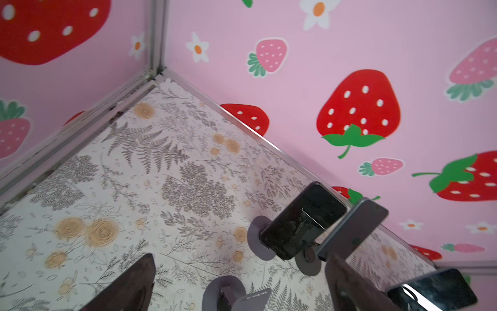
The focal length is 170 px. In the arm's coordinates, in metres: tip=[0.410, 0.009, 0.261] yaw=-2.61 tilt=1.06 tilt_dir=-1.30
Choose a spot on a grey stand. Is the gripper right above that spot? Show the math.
Grey stand: pixel (308, 261)
Going straight down, the gripper lands at: (174, 272)
Error right in the picture ≈ 0.297 m
Error up in the picture ≈ 0.019 m
Picture right, in the arm's axes = (cos(yaw), sin(yaw)) = (cos(-2.61), sin(-2.61)) = (-0.862, -0.507)
Picture up, in the arm's axes = (-sin(yaw), cos(yaw)) = (0.507, -0.862)
Move = error right × picture right + error up × picture up = 0.297 × (-0.862, -0.507) + 0.019 × (0.507, -0.862) = (-0.246, -0.167) m
New position = tip + move = (0.410, 0.009) + (-0.246, -0.167) = (0.164, -0.158) m
Length of the move = √((-0.246)² + (-0.167)²) = 0.297 m
Lined up (within 0.02 m)? 0.297 ≥ 0.02, so no
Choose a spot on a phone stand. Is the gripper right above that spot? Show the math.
Phone stand: pixel (225, 297)
Going straight down, the gripper lands at: (174, 272)
Error right in the picture ≈ 0.084 m
Error up in the picture ≈ -0.033 m
Picture right, in the arm's axes = (cos(yaw), sin(yaw)) = (cos(-2.61), sin(-2.61)) = (-0.862, -0.507)
Picture up, in the arm's axes = (-sin(yaw), cos(yaw)) = (0.507, -0.862)
Move = error right × picture right + error up × picture up = 0.084 × (-0.862, -0.507) + (-0.033) × (0.507, -0.862) = (-0.089, -0.014) m
New position = tip + move = (0.410, 0.009) + (-0.089, -0.014) = (0.321, -0.005) m
Length of the move = √((-0.089)² + (-0.014)²) = 0.090 m
Lined up (within 0.02 m)? 0.090 ≥ 0.02, so no
